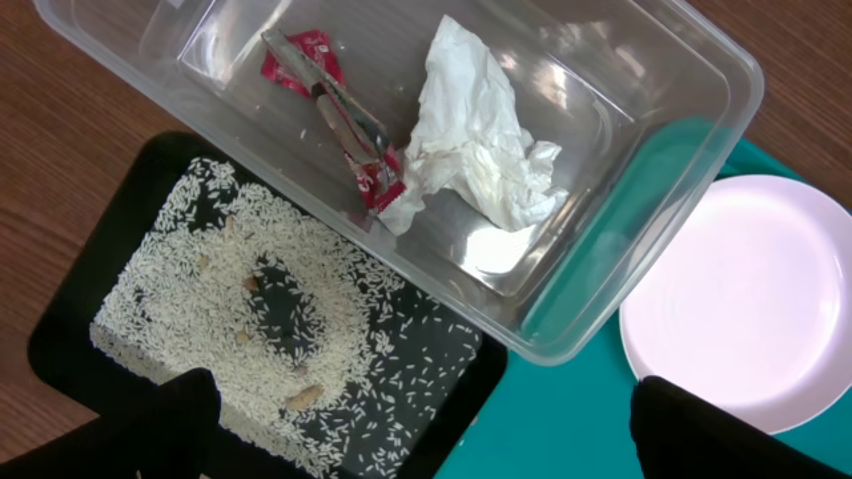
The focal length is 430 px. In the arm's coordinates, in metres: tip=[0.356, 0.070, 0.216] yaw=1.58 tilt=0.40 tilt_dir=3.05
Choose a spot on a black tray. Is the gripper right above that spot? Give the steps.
Black tray: at (72, 366)
Going straight down, the gripper lands at: (413, 270)
Error right in the image ≈ -0.237 m
Error up in the image ≈ -0.067 m
Image right, in the arm's axes = (cos(yaw), sin(yaw)) = (cos(1.58), sin(1.58)) = (-0.009, 1.000)
Image up, in the arm's axes = (-sin(yaw), cos(yaw)) = (-1.000, -0.009)
Move = error right * image right + error up * image up = -0.237 * (-0.009, 1.000) + (-0.067) * (-1.000, -0.009) = (0.069, -0.236) m
New position = tip + move = (0.356, 0.070) + (0.069, -0.236) = (0.425, -0.166) m
Distance to move = sqrt(0.069^2 + (-0.236)^2) = 0.246 m
Lined up (within 0.02 m)? 0.246 >= 0.02, so no
